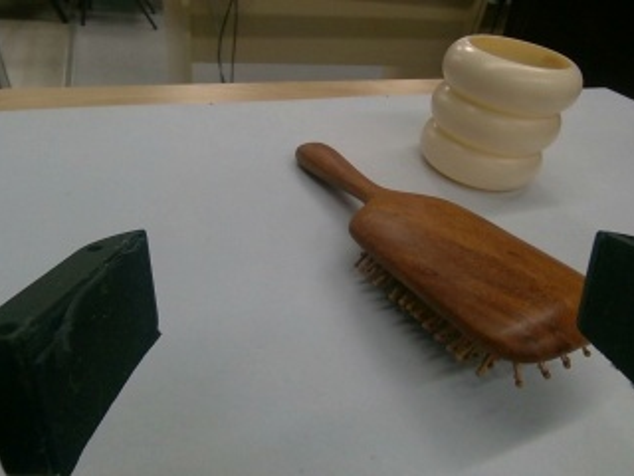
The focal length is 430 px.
Where along the depth axis is the spot at (316, 308), counting from the camera (centimeters)? 23.1 cm
The spot at (581, 367): less than 30 cm from camera? Yes or no? Yes
How far would I have to move to get from the spot at (571, 44) to the spot at (581, 367) in a straight line (centimeters)? 120.7 cm
Is the camera closer to the spot at (86, 215) than to the spot at (238, 338)? Yes or no? No
